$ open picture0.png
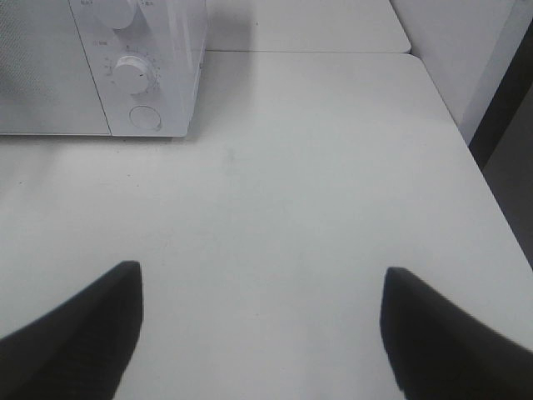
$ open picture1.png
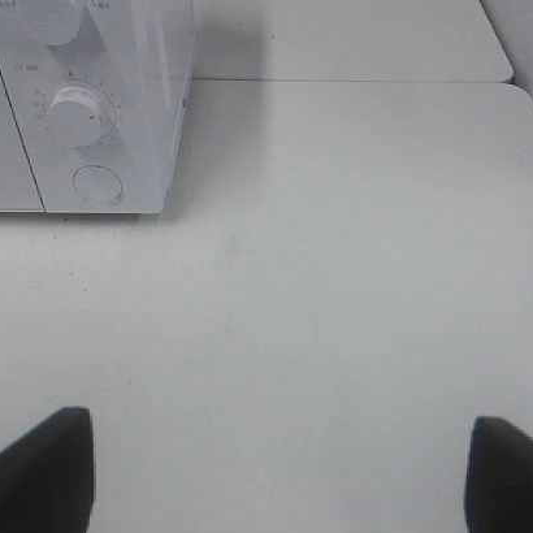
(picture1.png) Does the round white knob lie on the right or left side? left
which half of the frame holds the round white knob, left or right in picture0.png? left
